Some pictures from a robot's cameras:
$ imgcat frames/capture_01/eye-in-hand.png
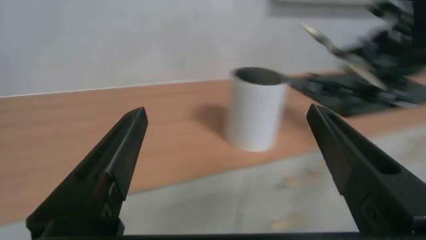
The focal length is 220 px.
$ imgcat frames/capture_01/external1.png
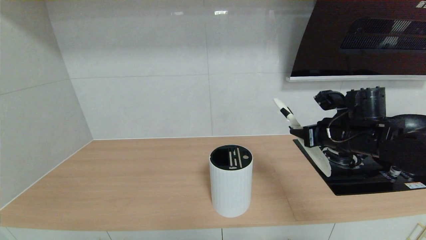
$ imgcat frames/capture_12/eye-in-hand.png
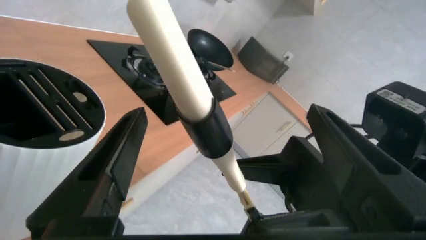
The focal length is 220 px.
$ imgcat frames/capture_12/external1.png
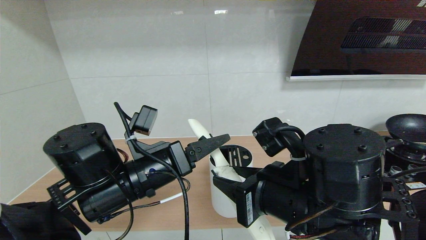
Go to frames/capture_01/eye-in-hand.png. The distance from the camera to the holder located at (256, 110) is 54 cm.
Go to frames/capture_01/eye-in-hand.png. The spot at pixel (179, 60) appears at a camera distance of 97 cm.
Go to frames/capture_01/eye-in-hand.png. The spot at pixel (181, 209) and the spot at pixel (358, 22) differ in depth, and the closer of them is the spot at pixel (181, 209).
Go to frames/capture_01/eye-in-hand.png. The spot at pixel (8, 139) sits 58 cm from the camera.
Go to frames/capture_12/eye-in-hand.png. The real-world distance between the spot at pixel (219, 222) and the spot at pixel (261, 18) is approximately 160 cm.
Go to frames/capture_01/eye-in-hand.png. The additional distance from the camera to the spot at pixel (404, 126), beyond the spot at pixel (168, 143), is 20 cm.
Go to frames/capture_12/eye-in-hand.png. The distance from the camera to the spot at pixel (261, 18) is 168 cm.
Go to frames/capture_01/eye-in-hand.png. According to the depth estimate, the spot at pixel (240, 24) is 100 cm from the camera.
